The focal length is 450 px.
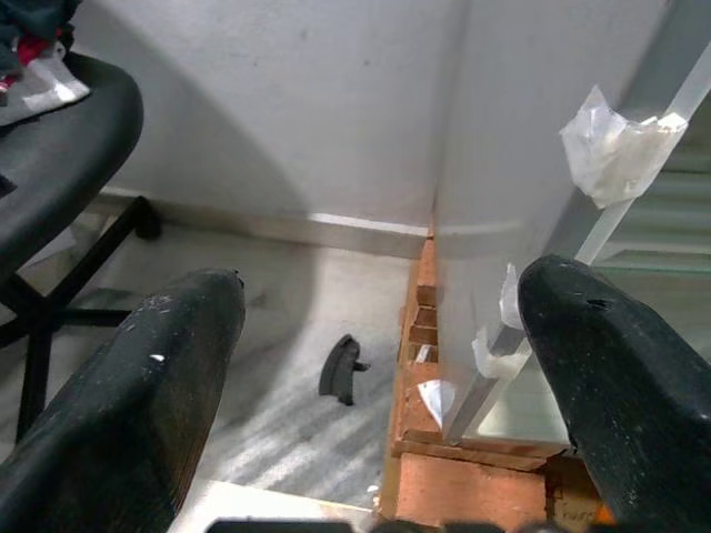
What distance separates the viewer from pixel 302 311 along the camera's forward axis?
891 mm

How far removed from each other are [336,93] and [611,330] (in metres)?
0.70

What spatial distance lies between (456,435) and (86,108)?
1.825 ft

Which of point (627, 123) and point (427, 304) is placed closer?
point (627, 123)

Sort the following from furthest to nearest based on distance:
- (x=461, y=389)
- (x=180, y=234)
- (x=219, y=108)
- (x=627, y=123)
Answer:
(x=180, y=234)
(x=219, y=108)
(x=461, y=389)
(x=627, y=123)

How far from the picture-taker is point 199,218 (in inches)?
38.24

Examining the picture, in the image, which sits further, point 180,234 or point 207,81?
point 180,234

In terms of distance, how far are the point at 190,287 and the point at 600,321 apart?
0.224ft

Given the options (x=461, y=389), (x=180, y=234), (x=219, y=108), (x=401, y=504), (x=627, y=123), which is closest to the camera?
(x=627, y=123)

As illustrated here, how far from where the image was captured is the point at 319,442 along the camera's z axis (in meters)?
0.76

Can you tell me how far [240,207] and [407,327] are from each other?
1.380ft

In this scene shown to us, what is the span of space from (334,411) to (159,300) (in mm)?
756

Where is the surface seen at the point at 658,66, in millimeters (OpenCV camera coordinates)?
(102, -68, 151)

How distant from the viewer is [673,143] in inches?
6.94

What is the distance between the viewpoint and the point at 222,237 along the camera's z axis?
98.6cm

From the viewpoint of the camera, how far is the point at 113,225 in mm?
910

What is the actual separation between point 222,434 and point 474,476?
414mm

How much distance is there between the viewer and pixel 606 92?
169 mm

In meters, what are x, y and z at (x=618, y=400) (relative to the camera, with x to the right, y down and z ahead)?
(0.039, 0.020, 0.066)

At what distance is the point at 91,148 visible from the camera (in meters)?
0.50

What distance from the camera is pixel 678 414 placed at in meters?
0.06

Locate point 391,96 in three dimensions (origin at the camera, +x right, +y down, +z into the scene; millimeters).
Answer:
(53, -261, 687)

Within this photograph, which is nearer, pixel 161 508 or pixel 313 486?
pixel 161 508
